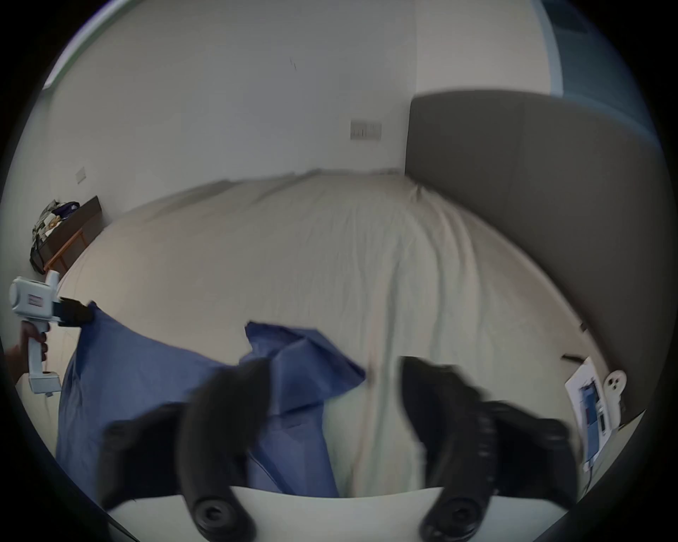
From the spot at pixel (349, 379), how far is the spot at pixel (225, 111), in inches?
48.8 in
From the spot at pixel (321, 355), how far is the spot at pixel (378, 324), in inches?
3.7 in
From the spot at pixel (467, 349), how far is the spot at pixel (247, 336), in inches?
12.2 in
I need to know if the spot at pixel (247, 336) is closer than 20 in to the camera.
Yes
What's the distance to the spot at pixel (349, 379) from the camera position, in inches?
8.1 in
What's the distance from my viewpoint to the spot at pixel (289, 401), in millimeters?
176 mm
